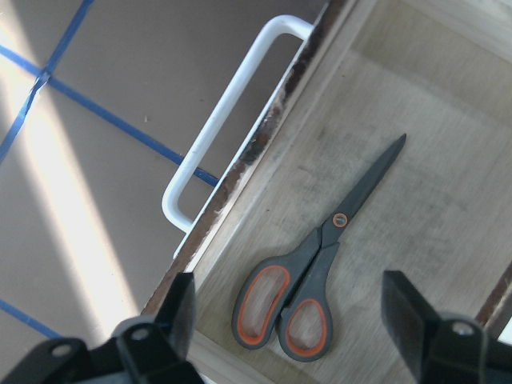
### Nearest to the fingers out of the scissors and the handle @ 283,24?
the scissors

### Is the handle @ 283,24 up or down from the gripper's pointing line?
up

